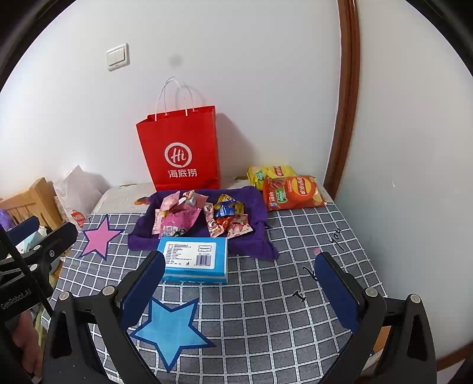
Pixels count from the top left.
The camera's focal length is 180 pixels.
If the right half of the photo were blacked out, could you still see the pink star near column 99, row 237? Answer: Yes
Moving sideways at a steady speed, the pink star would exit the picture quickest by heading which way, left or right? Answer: Left
